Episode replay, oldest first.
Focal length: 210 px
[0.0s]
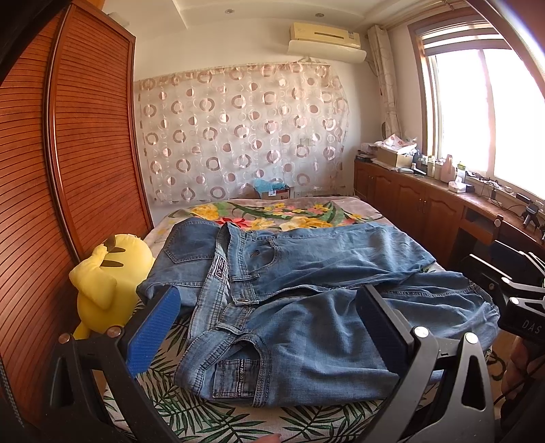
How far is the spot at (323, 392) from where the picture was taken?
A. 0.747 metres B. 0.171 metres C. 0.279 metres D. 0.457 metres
B

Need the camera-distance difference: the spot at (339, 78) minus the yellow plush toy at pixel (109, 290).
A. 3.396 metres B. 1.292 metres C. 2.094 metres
B

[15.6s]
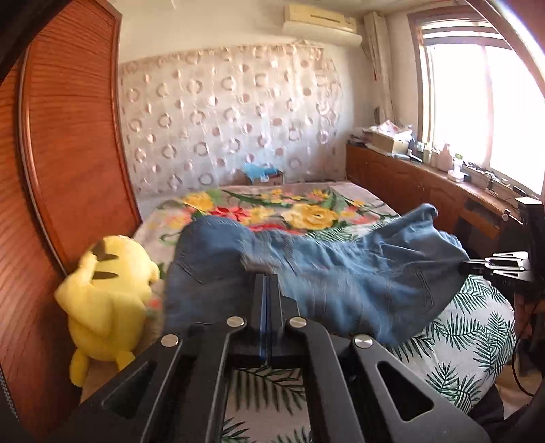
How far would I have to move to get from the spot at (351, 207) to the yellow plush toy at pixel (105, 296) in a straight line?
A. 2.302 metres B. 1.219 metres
B

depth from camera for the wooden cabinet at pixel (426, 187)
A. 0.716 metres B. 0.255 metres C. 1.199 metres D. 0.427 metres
C

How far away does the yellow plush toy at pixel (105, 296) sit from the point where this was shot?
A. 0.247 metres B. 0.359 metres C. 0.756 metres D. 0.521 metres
B

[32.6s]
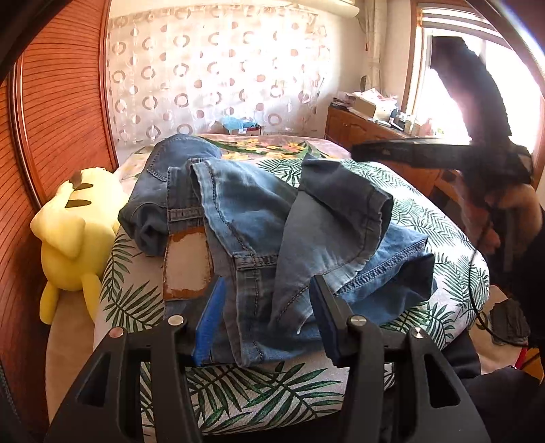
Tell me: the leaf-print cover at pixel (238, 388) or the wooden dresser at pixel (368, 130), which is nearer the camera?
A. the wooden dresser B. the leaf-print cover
B

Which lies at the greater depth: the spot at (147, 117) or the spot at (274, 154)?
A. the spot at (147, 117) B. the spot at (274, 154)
A

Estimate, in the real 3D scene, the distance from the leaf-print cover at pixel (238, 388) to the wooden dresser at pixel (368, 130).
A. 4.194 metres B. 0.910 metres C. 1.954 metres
C

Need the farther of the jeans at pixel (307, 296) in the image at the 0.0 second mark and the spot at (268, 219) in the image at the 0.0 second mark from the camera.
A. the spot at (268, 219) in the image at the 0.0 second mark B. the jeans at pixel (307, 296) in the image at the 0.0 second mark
A

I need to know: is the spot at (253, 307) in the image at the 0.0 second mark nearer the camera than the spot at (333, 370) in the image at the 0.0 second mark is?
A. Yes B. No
B

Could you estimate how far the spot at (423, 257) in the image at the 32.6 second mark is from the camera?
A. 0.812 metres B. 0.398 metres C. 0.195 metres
C

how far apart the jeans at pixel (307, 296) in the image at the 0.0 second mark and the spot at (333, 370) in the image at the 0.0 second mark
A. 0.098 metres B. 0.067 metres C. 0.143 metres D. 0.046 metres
C

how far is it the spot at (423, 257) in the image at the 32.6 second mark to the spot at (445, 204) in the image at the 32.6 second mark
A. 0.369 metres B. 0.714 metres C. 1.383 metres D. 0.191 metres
C

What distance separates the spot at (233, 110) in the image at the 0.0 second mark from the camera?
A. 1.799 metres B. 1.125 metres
A

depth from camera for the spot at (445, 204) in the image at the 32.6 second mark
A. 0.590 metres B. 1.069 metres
B

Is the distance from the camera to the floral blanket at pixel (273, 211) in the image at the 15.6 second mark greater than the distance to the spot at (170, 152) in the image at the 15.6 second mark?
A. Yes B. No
B

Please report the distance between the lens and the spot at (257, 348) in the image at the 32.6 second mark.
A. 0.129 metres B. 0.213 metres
A

